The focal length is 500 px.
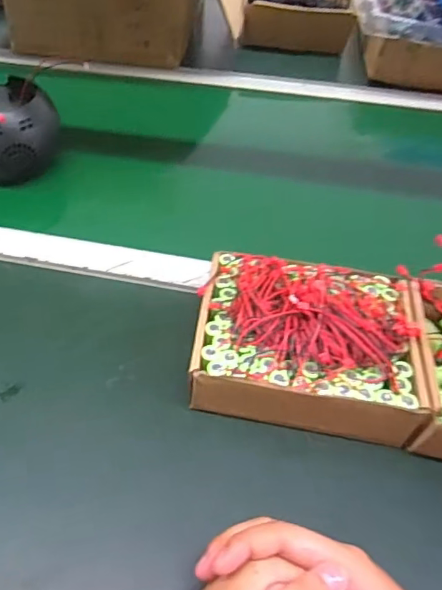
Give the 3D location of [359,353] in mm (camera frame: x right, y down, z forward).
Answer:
(94, 42, 381)

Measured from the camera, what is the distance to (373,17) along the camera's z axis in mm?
780

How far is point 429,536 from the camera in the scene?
38.5cm

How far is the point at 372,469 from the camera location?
398 mm

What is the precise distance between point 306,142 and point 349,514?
74.1 cm

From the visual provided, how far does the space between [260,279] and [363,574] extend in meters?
0.219

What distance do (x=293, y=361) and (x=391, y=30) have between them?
628 millimetres

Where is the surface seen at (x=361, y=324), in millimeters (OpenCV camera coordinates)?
(96, 22, 383)

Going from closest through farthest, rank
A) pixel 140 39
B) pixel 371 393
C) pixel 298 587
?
pixel 298 587 → pixel 371 393 → pixel 140 39

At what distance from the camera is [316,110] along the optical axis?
0.947m

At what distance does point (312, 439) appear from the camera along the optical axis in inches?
15.85

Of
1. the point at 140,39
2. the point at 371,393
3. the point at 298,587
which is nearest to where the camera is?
the point at 298,587

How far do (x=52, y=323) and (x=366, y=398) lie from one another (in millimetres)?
266

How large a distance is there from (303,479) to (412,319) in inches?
6.00

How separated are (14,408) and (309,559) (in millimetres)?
241

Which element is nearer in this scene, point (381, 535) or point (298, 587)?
point (298, 587)

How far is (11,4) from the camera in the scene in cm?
75.0

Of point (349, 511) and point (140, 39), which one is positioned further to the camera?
point (140, 39)

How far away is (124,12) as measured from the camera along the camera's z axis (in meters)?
0.765

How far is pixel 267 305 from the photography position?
40.2 cm

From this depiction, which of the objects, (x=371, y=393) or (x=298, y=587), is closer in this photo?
(x=298, y=587)

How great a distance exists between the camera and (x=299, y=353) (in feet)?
1.240

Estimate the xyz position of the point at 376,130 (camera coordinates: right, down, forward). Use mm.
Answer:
(255, -284, 929)
